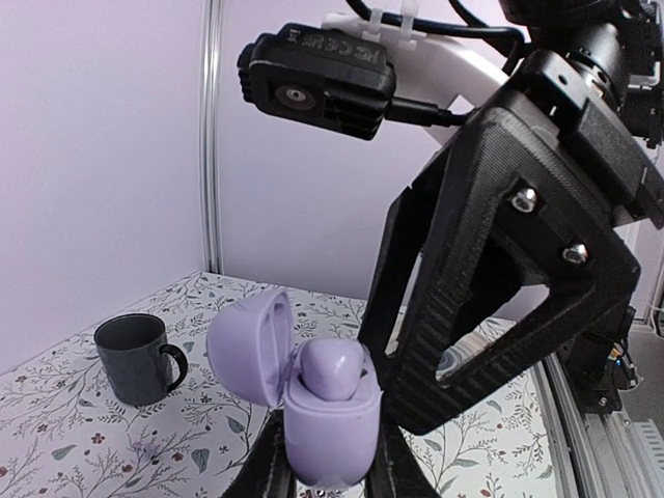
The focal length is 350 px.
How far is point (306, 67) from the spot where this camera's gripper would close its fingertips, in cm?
10.8

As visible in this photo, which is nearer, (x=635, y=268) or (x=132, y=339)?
(x=635, y=268)

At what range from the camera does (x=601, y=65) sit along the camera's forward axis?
10.4 cm

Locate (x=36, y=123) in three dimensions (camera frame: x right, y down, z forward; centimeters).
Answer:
(-42.8, -17.7, 37.4)

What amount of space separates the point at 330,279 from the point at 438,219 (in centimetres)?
67.1

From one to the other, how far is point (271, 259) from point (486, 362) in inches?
28.71

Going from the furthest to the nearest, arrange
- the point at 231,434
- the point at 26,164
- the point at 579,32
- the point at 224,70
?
the point at 224,70 → the point at 26,164 → the point at 231,434 → the point at 579,32

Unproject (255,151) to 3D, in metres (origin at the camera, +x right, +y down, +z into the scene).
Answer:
(-0.158, -0.200, 0.736)

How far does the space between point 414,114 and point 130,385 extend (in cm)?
40.0

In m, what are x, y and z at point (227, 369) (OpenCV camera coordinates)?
(-0.021, 0.026, 0.067)

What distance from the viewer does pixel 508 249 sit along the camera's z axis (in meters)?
0.090

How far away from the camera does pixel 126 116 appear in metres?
0.537

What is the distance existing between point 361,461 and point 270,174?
0.714 m

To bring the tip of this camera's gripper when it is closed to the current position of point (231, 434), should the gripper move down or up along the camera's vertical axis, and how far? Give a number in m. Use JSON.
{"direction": "down", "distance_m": 0.153}

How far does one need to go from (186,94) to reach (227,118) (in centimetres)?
11.1

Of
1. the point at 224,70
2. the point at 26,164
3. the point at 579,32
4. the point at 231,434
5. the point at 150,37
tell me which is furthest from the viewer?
the point at 224,70

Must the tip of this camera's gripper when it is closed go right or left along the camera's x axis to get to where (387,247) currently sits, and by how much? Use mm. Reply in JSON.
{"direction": "right", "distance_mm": 22}

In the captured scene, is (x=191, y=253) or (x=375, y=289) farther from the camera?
(x=191, y=253)

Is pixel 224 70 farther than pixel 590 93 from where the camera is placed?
Yes

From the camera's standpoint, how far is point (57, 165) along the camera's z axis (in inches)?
16.71

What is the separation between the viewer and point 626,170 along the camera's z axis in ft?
0.234

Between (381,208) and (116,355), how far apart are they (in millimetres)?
520

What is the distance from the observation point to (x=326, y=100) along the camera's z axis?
0.111 m

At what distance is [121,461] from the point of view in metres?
0.271

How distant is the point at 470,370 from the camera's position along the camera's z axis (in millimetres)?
81

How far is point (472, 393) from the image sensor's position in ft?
0.261

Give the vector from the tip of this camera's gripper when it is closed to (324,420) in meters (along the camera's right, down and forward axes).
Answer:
(-0.001, -0.019, -0.034)
